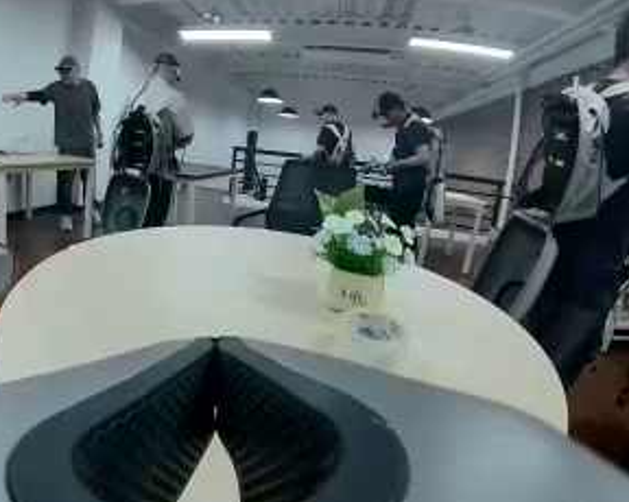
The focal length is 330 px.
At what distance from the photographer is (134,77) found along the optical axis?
3.392 meters

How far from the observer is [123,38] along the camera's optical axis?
2.982m

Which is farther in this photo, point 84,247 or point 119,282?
point 84,247

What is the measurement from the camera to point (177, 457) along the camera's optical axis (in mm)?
91

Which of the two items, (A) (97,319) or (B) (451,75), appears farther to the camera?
(B) (451,75)

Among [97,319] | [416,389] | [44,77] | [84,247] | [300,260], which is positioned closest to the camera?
[416,389]

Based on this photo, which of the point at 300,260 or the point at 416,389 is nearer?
the point at 416,389

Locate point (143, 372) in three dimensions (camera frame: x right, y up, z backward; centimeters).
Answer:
(-4.5, -3.5, -8.2)

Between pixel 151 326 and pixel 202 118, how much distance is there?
16.232 feet

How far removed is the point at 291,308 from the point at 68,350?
1.217 ft

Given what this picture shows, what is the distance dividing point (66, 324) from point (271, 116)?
16.939 feet

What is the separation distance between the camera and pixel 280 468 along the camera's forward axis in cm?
8.7

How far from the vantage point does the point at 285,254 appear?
90.1 cm

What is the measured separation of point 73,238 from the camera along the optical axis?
2464mm

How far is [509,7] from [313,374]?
3.804 m

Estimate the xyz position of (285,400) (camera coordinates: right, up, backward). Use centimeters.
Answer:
(-0.6, -3.8, -8.4)

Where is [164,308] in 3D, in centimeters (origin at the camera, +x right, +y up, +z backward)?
(-23.6, -10.2, -50.5)

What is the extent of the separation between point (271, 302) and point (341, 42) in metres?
4.782

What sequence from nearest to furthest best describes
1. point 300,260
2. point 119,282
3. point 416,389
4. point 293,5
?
1. point 416,389
2. point 119,282
3. point 300,260
4. point 293,5

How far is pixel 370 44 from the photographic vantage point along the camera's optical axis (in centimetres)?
423.6

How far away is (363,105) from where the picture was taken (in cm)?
505.9

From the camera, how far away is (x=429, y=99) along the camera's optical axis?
5.340m

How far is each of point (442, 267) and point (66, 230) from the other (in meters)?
4.015
